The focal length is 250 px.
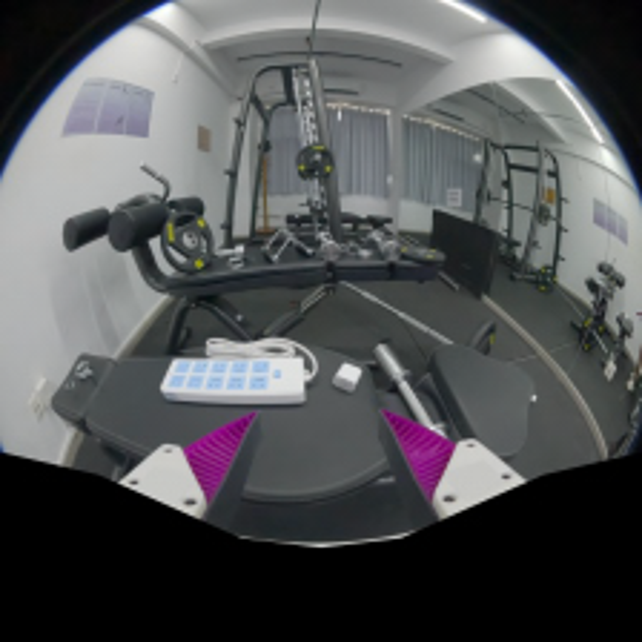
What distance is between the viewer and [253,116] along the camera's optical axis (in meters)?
2.901

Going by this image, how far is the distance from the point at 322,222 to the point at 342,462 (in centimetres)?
217.7

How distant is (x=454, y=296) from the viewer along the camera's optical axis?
213.2 cm

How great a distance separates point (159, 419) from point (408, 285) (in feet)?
7.639

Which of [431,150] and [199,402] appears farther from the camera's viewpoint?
[431,150]

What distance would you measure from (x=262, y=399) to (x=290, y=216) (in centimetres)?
262.5

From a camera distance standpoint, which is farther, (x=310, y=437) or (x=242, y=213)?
(x=242, y=213)

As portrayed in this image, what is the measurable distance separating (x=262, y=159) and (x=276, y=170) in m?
0.999

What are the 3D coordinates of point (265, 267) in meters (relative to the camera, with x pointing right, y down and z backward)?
(-0.200, -0.186, -0.869)

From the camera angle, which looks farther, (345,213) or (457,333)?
(345,213)

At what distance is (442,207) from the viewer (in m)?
4.252

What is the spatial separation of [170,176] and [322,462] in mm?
2377

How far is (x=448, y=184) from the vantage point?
399.2cm

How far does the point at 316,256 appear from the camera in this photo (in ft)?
3.136

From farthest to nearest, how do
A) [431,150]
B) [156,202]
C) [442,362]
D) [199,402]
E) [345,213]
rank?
[431,150] > [345,213] > [156,202] > [442,362] > [199,402]

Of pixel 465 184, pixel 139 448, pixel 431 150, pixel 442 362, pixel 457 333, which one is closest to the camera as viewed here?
pixel 139 448

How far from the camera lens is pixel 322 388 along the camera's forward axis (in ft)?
1.588

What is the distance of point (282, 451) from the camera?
35.8cm

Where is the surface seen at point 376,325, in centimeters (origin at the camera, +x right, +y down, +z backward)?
(37.9, 3.6, -168.3)

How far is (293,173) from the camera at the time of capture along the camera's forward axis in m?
3.842

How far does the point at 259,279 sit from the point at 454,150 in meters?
5.119

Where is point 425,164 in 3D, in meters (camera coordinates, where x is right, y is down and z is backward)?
(1.993, -2.962, -3.798)

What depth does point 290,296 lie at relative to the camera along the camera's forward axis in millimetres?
2028
